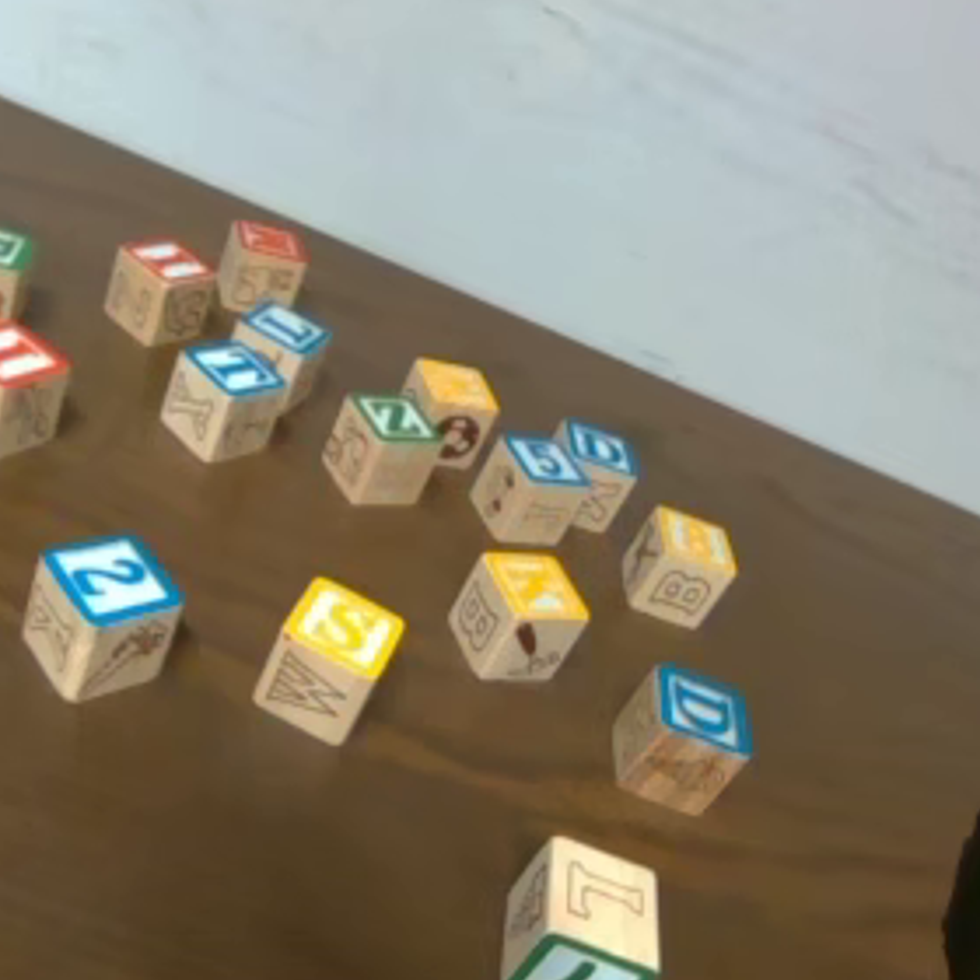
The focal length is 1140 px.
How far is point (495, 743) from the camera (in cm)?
35.7
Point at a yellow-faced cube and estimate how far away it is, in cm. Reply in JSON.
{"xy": [341, 635], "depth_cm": 31.9}
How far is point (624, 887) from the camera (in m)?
0.288
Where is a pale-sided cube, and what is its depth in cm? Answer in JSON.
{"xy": [106, 600], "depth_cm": 29.6}
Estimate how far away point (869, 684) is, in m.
0.461
